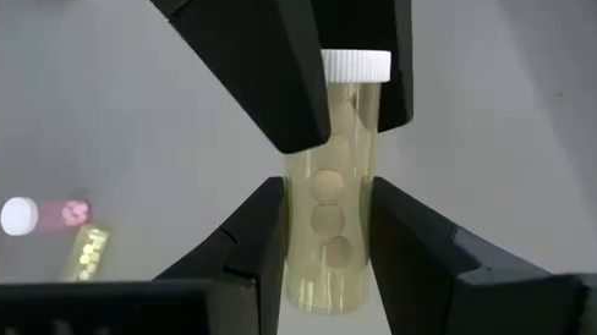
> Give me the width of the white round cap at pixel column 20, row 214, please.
Something like 1.0 in.
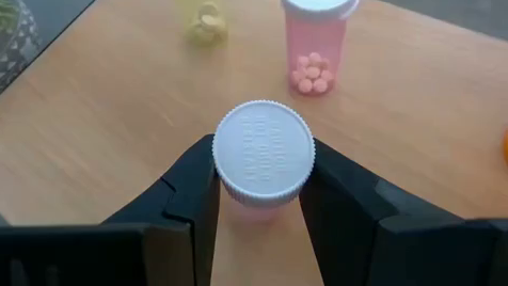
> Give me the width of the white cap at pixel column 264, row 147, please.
Something like 1.0 in.
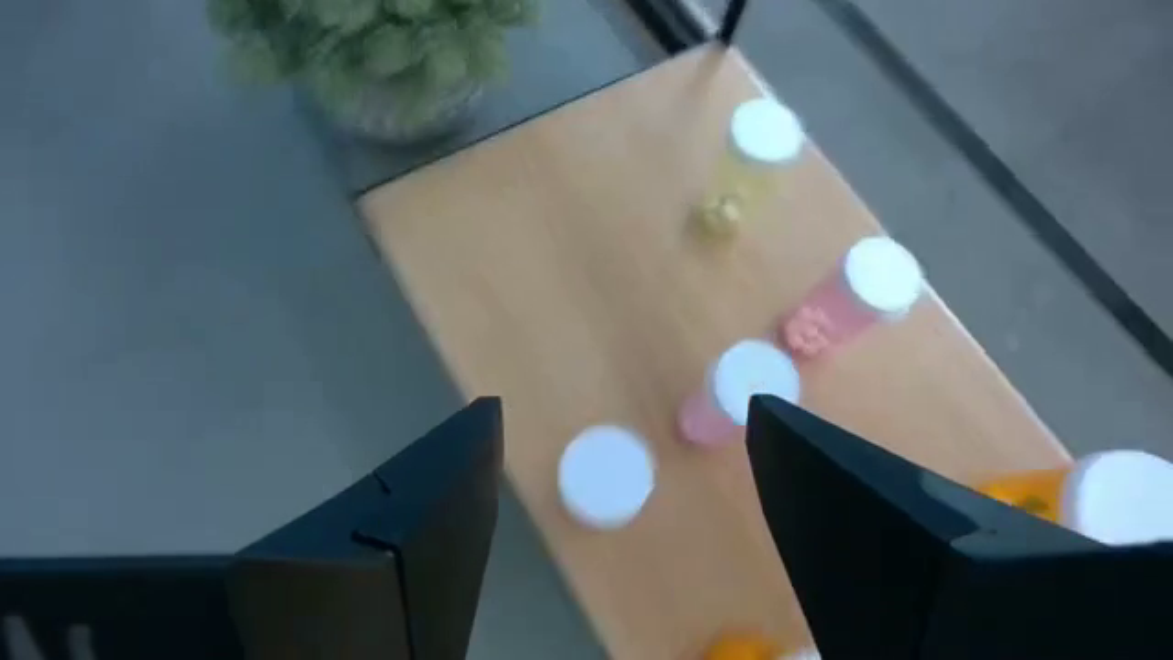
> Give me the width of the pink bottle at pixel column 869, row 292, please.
Something like 0.9 in.
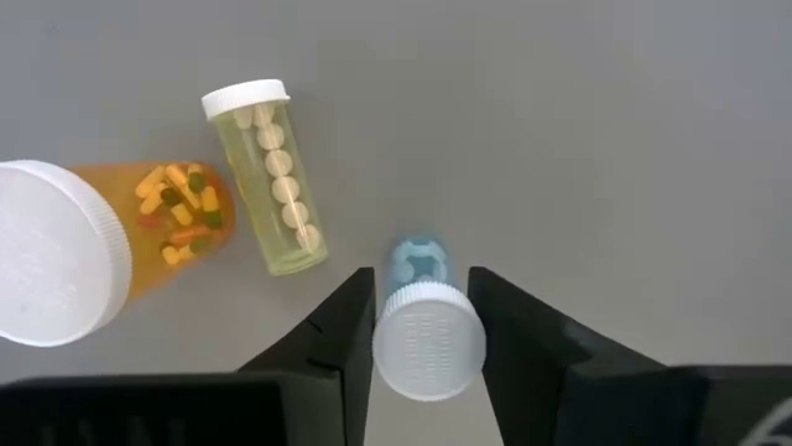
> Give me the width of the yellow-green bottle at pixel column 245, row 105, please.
Something like 0.9 in.
